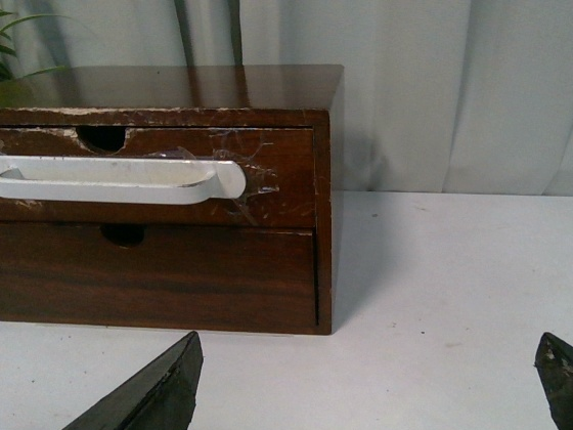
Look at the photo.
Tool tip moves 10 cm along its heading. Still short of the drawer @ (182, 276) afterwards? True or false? True.
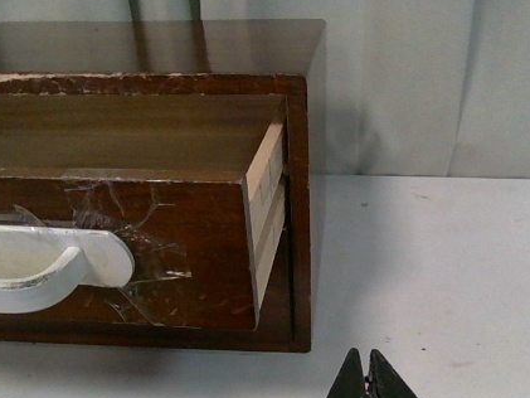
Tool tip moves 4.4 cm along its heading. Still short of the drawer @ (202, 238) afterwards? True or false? True.
